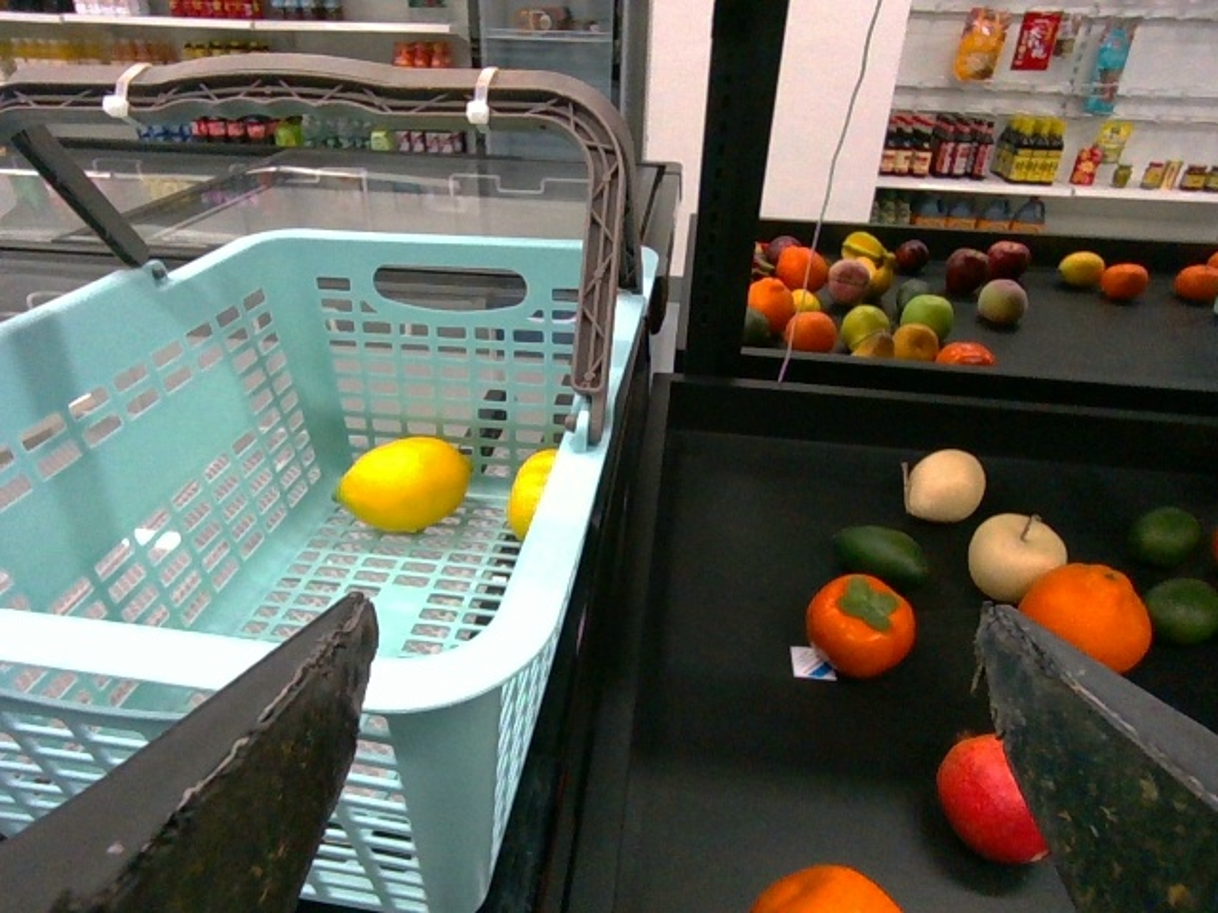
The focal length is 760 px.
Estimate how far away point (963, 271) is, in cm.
147.1
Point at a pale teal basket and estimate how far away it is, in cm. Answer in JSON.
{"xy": [117, 645], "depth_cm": 18.7}
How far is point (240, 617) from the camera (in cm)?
45.3
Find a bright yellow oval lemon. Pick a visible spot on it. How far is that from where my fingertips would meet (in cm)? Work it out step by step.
Where the fingertips would meet: at (673, 624), depth ≈ 10.2 cm
Bright yellow oval lemon: at (404, 484), depth ≈ 49.5 cm
Forward = object depth - fingertip depth = 49.5 - 10.2 = 39.3 cm
Right of the fingertips ≈ -14.1 cm
Down from the fingertips ≈ -0.9 cm
Straight-line distance = √(forward² + right² + down²) = √(39.3² + (-14.1)² + (-0.9)²) = 41.8 cm
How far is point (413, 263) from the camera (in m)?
0.503
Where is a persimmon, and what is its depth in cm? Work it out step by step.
Location: (859, 626)
Edges: (823, 586), (899, 663)
Span in the image = √((899 - 823)² + (663 - 586)²) = 108 px
Actual span ≈ 8.5 cm
Distance from the camera = focal length · actual span / span in the image = 760 · 8.5 / 108 = 59.8 cm
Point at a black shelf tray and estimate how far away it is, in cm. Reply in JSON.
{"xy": [726, 759], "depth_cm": 56.6}
